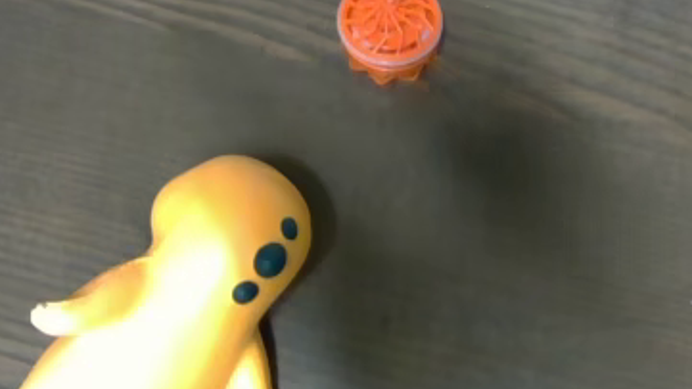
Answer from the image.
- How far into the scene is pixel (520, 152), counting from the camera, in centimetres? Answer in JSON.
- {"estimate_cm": 31.0}
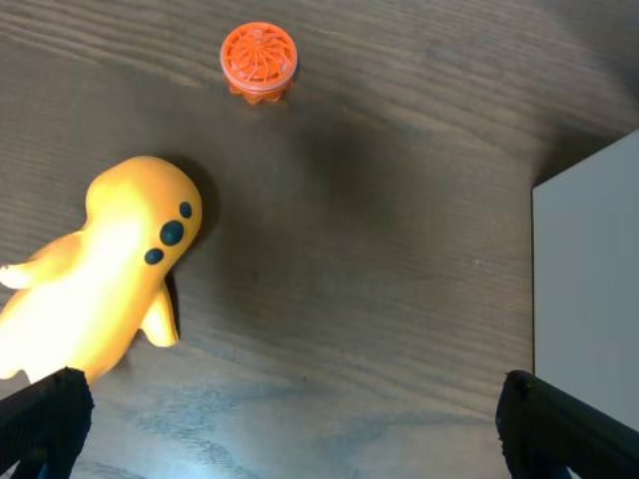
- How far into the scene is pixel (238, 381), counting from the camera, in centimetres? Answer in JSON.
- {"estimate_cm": 26.0}
